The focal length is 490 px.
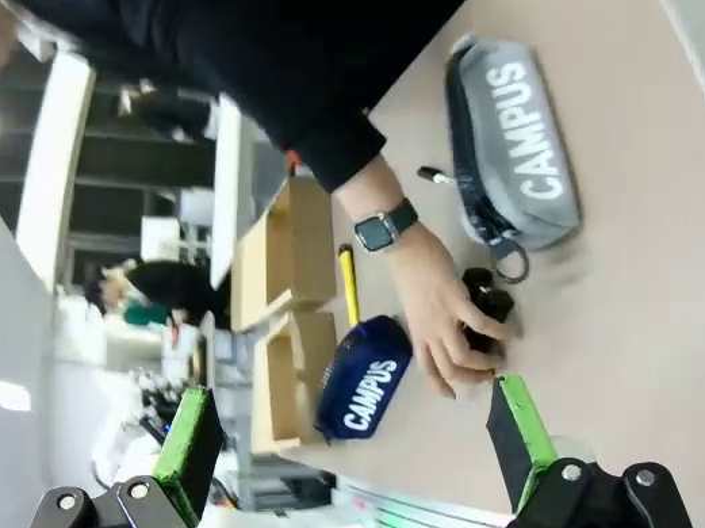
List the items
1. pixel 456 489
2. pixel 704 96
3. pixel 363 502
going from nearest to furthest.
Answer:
pixel 704 96 → pixel 456 489 → pixel 363 502

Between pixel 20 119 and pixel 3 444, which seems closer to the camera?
pixel 3 444

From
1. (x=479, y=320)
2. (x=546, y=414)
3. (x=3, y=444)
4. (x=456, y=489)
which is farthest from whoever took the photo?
(x=3, y=444)

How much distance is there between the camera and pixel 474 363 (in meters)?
0.483

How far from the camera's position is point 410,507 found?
2.854ft

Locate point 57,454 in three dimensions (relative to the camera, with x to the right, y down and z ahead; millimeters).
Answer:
(-3441, 2248, 4758)

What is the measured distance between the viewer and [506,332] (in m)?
0.465

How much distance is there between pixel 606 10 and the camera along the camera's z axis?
365 millimetres

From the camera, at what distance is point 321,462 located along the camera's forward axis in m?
0.927

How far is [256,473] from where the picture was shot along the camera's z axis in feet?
8.164

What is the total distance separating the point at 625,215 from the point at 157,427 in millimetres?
1145

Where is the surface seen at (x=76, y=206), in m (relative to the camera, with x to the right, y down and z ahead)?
(-3.575, -0.759, 5.679)

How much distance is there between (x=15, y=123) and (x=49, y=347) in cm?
305.4

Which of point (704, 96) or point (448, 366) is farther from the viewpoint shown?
point (448, 366)

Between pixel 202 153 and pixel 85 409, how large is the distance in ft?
12.449

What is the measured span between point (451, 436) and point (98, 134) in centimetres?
684.8

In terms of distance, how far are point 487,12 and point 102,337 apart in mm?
6130

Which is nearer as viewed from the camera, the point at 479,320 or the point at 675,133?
the point at 675,133

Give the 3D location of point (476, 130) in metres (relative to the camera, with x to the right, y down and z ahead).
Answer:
(0.110, -0.117, 0.414)

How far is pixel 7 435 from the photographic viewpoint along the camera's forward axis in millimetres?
3386

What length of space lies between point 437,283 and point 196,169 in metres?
6.582

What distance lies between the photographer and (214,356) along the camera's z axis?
8.079ft

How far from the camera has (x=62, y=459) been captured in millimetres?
4763
